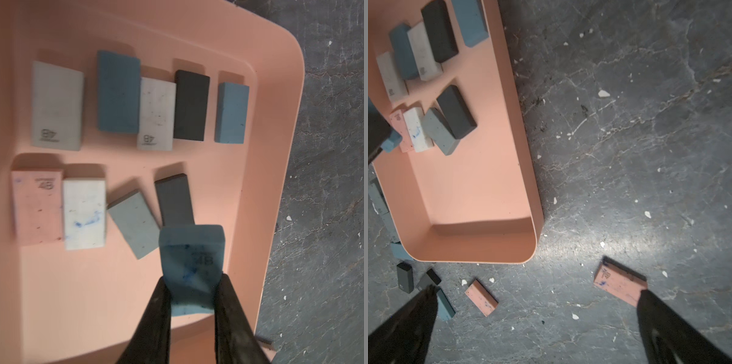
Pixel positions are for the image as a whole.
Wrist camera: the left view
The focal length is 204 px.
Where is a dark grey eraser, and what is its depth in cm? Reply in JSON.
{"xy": [174, 198], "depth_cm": 14.9}
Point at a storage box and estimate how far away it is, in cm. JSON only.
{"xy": [92, 299], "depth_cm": 15.3}
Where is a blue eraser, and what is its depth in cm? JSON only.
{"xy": [191, 252], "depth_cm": 7.6}
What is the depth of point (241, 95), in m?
0.16
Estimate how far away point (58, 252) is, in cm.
13.6
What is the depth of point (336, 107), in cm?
22.5
